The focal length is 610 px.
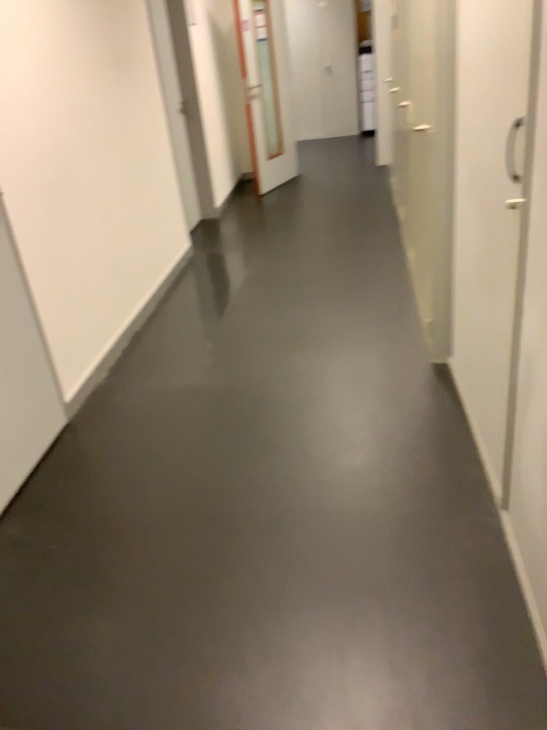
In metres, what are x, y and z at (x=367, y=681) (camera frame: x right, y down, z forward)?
(0.23, 0.78, 1.46)

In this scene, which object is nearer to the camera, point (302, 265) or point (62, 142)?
point (62, 142)

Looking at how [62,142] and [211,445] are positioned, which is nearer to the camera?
[211,445]

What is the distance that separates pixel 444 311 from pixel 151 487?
130cm

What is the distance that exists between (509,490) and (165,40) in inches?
172

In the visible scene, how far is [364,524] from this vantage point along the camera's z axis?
1.93 m

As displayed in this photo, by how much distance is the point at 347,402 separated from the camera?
259cm

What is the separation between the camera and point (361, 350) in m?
3.00

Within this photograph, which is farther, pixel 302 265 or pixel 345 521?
pixel 302 265

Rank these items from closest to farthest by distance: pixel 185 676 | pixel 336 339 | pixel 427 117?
pixel 185 676 < pixel 427 117 < pixel 336 339

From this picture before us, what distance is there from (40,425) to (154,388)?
21.4 inches

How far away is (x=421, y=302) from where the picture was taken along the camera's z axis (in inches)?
113

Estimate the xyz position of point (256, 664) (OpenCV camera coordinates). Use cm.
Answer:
(-4, 77, 153)

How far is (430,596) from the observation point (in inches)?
65.5

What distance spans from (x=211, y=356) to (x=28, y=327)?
0.92 metres

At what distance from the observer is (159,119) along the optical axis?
4445mm

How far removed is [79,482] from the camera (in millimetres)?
2297

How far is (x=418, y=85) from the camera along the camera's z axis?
7.62ft

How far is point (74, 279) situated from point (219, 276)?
4.47 ft

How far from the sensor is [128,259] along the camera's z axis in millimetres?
3711

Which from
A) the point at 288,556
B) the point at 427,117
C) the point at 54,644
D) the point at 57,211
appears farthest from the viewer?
the point at 57,211

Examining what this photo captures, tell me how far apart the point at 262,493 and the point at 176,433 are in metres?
0.56

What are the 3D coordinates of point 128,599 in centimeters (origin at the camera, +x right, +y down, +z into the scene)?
(-42, 70, 177)
